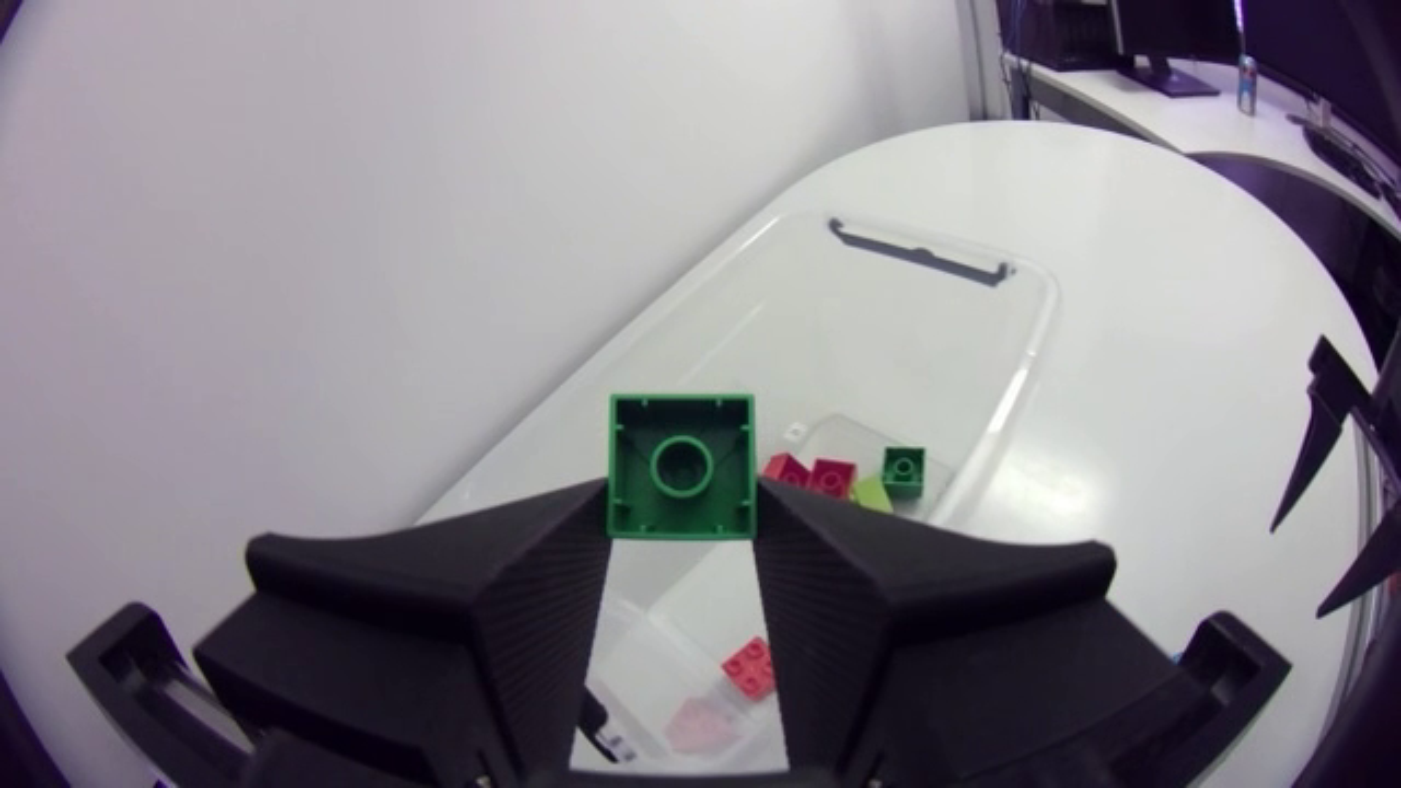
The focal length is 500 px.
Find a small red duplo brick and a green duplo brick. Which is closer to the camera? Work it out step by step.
Small red duplo brick: at (747, 666), depth ≈ 25.7 cm
Green duplo brick: at (679, 434), depth ≈ 11.0 cm
Comparison: 11.0 < 25.7
Closer: green duplo brick
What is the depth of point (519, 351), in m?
0.52
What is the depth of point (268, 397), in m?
0.33
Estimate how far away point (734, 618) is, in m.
0.30
